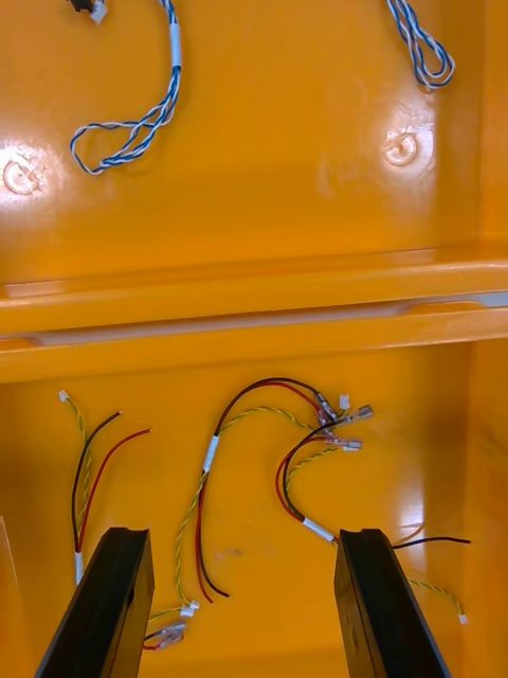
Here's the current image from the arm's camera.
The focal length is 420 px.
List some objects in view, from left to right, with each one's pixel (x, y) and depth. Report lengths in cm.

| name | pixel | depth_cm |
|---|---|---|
| blue white twisted cable | [144, 130] | 21.9 |
| orange plastic bin | [302, 161] | 22.7 |
| blue white twisted cable | [405, 17] | 21.1 |
| orange plastic bin | [432, 461] | 26.7 |

